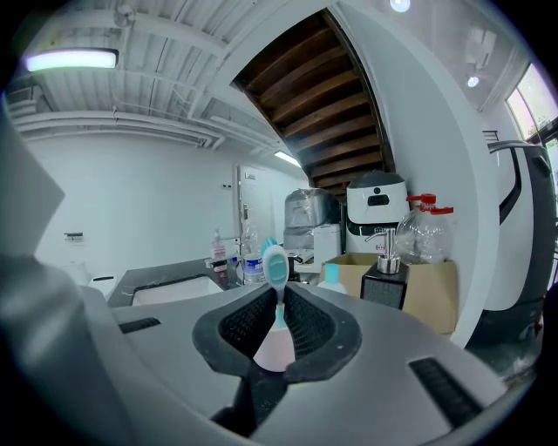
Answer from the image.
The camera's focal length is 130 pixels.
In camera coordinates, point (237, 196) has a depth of 267 centimetres.
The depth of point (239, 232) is 265 centimetres.
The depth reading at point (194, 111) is 130 centimetres.
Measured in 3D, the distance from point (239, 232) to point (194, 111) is 221 centimetres.
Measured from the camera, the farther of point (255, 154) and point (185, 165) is point (255, 154).
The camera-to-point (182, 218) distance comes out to 188 centimetres.
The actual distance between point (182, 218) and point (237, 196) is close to 116 centimetres.
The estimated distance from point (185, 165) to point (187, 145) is 38 centimetres.
